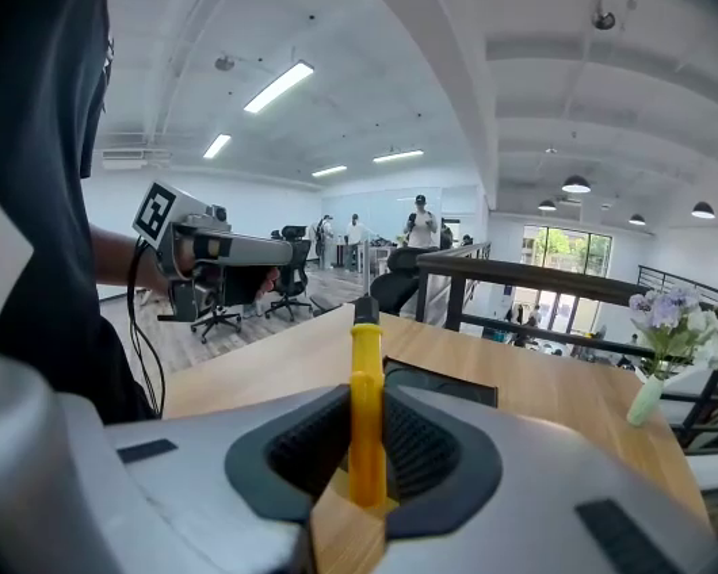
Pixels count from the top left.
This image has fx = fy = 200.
far object pixel x=277, y=198 vs pixel x=459, y=179 ... Pixel x=277, y=198
3D dist pixel x=195, y=294 to pixel x=305, y=229 ... 2.3 meters
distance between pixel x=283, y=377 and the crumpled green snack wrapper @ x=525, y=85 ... No crumpled green snack wrapper in this image
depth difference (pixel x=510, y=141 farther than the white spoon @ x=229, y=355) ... Not found
yellow handle (x, y) ... x=366, y=406
